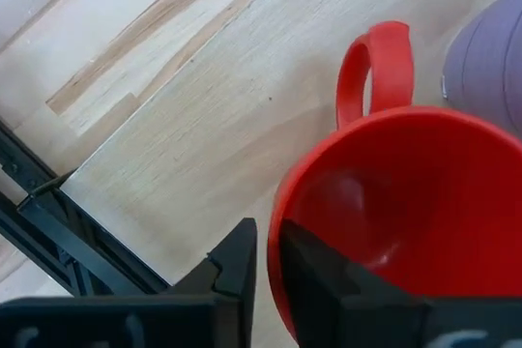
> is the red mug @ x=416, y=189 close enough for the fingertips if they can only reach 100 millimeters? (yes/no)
Yes
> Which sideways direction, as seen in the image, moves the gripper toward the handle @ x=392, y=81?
right
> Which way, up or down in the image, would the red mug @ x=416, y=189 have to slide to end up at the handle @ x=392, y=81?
up
